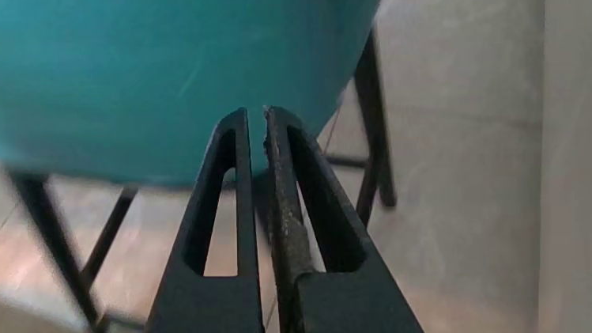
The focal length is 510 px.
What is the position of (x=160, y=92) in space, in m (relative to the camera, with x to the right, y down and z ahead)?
(-0.064, -0.034, 0.230)

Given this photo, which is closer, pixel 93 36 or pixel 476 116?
pixel 93 36

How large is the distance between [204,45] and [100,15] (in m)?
0.045

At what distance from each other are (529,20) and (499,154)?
384mm

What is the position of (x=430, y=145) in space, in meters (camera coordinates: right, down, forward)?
(0.240, -0.040, 0.972)

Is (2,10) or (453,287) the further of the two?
(453,287)

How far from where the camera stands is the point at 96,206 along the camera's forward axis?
96.5 cm

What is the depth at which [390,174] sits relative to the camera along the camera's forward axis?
0.817 m

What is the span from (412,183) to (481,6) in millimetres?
523

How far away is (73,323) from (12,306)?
0.133 metres

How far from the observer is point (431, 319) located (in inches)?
30.72

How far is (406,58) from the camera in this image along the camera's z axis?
3.688ft

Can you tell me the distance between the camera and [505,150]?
3.100 ft

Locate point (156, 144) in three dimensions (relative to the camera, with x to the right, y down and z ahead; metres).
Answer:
(-0.076, -0.012, 0.265)

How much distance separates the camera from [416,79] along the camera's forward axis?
1.082 metres

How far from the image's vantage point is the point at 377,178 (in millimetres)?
807

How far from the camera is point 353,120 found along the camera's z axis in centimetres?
103.4

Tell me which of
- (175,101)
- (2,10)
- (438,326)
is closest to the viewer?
(2,10)

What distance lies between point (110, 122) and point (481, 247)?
716mm

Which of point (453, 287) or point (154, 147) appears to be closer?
point (154, 147)

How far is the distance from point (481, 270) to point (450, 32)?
57.0cm

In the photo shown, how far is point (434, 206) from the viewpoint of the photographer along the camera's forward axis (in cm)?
89.2

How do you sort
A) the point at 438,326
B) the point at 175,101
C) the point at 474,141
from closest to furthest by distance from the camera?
the point at 175,101 → the point at 438,326 → the point at 474,141
